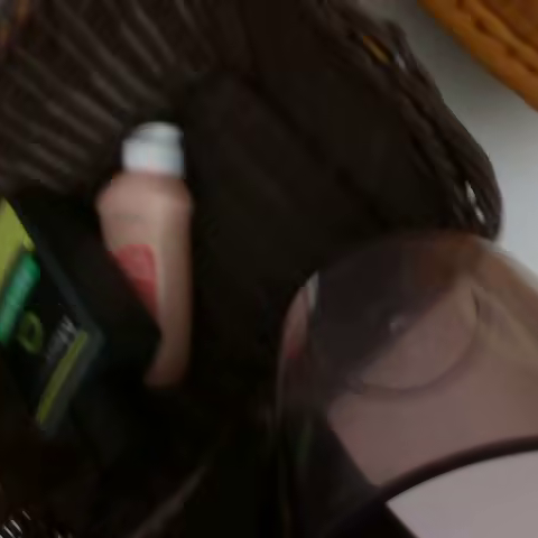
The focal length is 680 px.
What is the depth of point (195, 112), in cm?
33.1
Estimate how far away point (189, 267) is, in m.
0.314
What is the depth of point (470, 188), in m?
0.213
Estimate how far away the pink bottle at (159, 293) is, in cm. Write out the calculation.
Physical span ≈ 11.3 cm
Endpoints: (132, 134), (175, 382)
Span in the image = sqrt((175 - 132)^2 + (382 - 134)^2) = 252 px
Depth = focal length * physical span / span in the image = 680 * 11.3 / 252 = 30.5 cm
